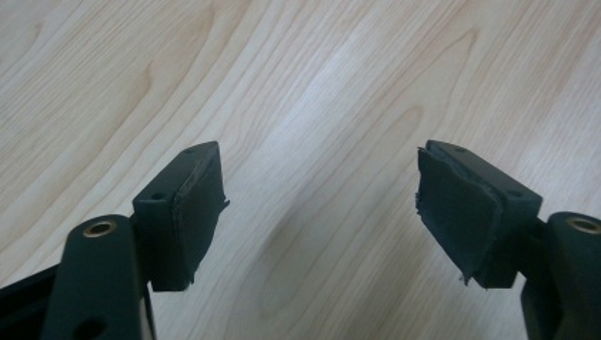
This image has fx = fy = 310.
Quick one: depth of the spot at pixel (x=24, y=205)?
~14.9 cm
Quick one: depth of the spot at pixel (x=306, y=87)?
~14.6 cm
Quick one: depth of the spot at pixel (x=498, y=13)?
~14.3 cm
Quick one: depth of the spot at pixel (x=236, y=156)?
~13.9 cm
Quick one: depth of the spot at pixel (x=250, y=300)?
~11.6 cm
